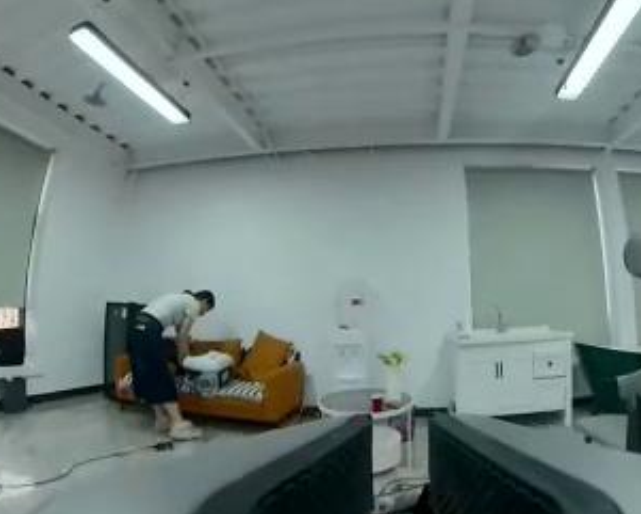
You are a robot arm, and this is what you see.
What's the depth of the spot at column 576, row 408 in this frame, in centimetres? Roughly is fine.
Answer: Maybe 216 cm.
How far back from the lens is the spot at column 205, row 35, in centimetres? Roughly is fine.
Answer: 207 cm.
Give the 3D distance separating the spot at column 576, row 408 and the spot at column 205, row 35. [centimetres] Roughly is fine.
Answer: Best guess: 434 cm.
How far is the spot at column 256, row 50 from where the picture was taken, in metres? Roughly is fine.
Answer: The camera is 2.22 m from the spot at column 256, row 50.
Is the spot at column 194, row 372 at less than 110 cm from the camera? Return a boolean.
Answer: False
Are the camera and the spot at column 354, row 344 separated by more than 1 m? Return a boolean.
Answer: True
